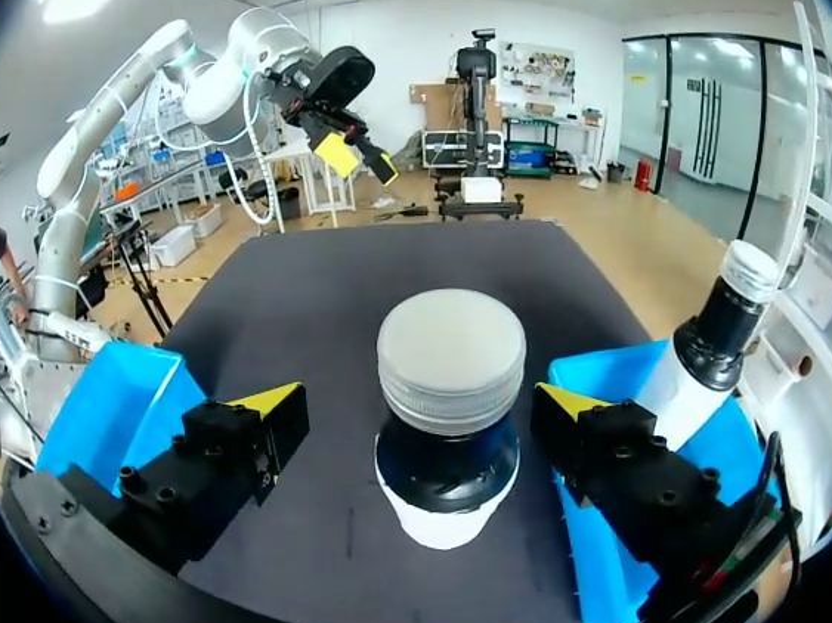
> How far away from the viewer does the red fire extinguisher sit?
339.3 centimeters
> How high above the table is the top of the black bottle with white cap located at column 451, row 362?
19.8 centimeters
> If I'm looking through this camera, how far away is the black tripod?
191.5 centimeters
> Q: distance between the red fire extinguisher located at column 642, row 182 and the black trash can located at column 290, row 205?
423.8 centimeters
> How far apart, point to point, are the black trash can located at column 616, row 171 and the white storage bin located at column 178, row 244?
508.8 centimeters
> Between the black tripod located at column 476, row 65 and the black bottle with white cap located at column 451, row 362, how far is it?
247.8 centimeters
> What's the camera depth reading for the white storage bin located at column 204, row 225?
245.9 centimeters
